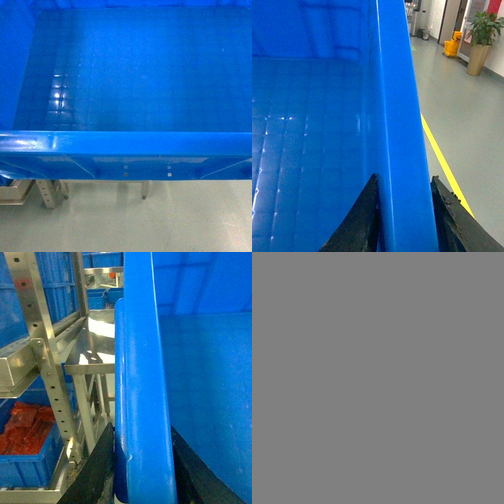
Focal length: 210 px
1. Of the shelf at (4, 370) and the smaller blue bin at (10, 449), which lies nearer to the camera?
the shelf
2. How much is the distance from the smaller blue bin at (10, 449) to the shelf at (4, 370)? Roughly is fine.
512 mm
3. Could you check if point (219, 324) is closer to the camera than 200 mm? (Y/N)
N
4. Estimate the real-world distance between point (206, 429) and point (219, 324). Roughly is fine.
144 mm
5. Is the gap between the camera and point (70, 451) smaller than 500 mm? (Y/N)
N
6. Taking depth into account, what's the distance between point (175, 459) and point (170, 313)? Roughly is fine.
231 mm
